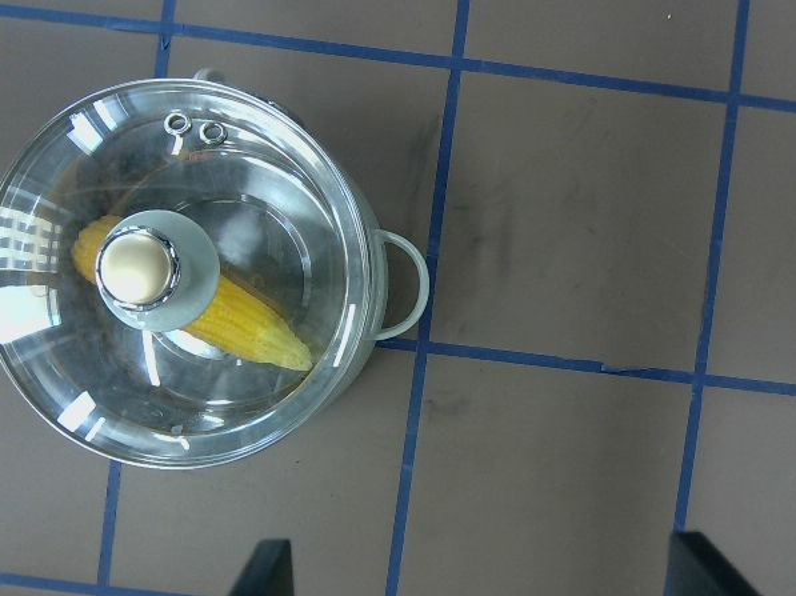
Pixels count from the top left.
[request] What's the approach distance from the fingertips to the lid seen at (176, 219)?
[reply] 19.6 cm
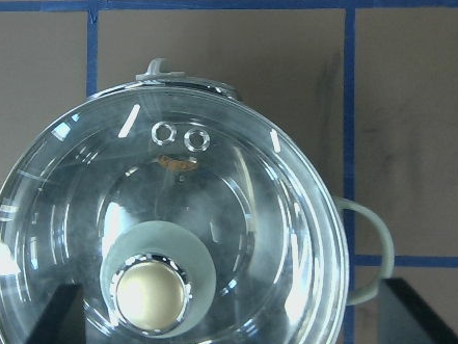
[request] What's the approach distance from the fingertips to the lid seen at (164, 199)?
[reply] 23.0 cm
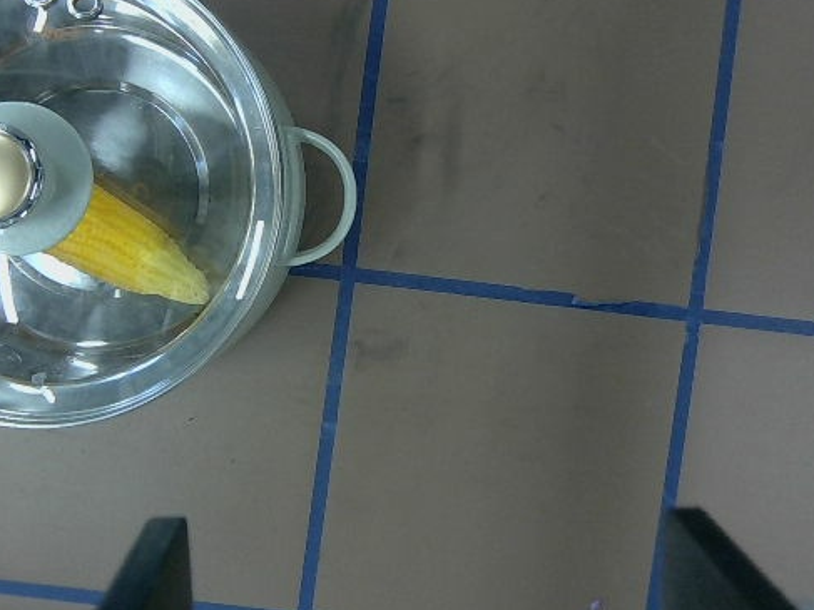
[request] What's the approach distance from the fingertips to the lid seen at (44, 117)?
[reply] 19.4 cm
